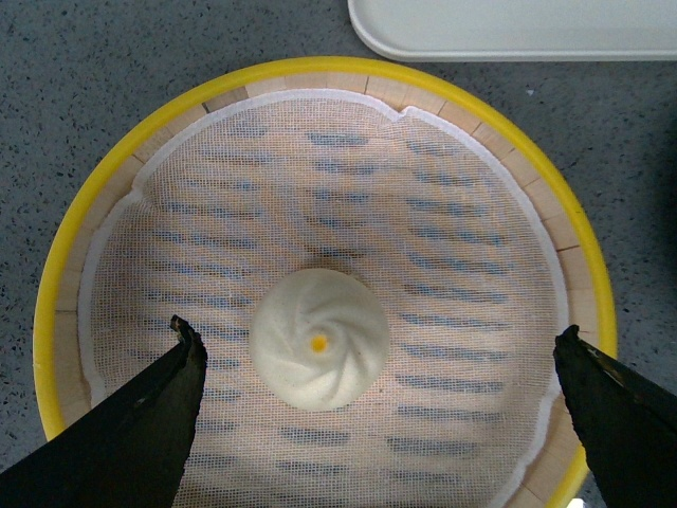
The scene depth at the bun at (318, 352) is 0.15 m.
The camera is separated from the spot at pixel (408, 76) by 0.17 m.
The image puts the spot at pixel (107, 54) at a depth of 0.23 m.
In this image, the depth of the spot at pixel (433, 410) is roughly 0.18 m.
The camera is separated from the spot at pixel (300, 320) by 0.16 m.
